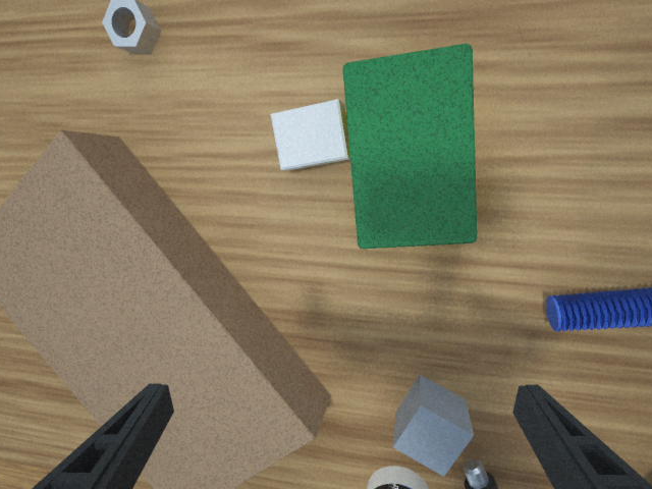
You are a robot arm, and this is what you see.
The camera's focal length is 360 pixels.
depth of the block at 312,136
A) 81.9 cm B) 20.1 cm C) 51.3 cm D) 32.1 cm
B
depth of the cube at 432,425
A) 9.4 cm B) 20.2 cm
B
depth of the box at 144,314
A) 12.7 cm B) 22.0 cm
B
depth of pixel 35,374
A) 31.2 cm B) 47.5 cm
A
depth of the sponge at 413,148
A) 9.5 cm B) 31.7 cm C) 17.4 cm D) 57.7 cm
C
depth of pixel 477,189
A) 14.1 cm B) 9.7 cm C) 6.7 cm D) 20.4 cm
D
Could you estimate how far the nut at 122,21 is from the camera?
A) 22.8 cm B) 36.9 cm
A
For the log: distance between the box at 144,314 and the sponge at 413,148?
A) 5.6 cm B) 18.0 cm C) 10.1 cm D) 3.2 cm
B
